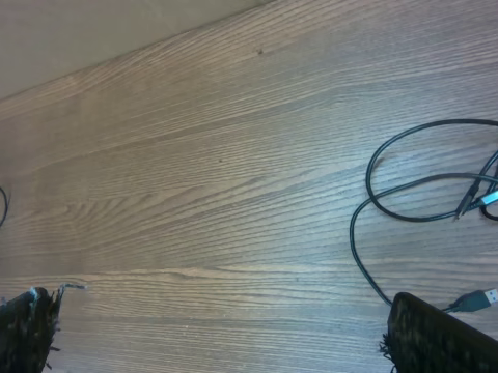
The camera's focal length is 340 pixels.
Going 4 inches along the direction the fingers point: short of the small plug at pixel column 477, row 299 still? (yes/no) yes
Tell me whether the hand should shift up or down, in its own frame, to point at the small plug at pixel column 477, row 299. down
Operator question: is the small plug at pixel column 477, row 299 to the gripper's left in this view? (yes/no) no
